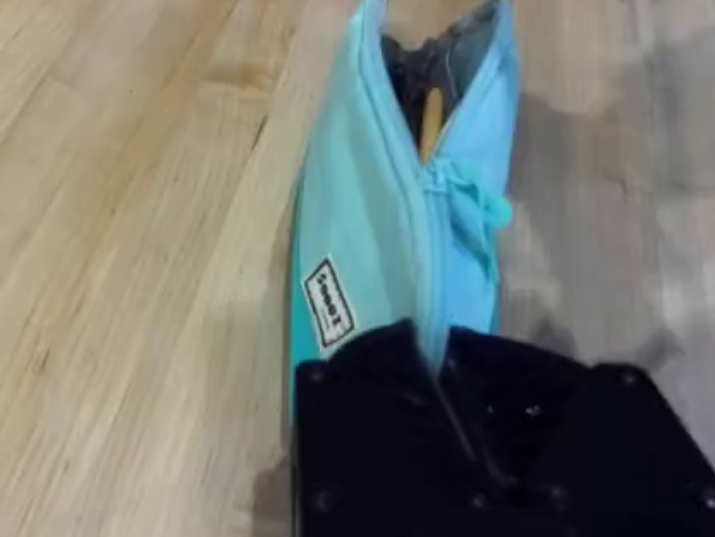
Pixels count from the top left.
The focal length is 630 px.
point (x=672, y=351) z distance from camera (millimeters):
324
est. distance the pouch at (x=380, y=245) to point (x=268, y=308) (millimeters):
99
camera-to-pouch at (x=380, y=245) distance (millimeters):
220
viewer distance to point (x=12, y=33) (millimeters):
381
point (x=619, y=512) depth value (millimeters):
107
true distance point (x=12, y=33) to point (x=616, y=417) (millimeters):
410
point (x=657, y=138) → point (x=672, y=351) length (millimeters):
149
